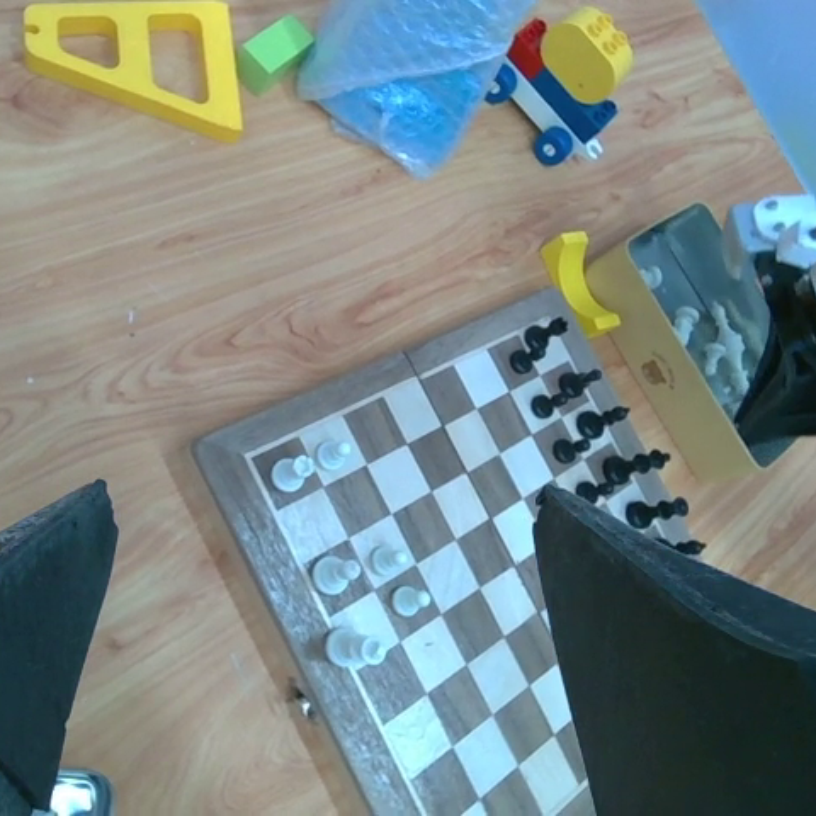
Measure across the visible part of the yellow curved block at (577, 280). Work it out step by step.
Physical size ≈ 7.8 cm
Edge pixels: (559, 235), (599, 334)
Size in the image = √((599 - 559)² + (334 - 235)²) = 107 px
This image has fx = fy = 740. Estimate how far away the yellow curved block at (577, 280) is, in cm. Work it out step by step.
Depth = focal length · physical size / size in the image = 740 · 7.8 / 107 = 53.9 cm
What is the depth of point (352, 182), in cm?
49.5
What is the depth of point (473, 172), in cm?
54.3
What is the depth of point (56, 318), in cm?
39.0
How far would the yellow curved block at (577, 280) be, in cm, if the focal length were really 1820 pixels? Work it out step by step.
Depth = focal length · physical size / size in the image = 1820 · 7.8 / 107 = 132.7 cm
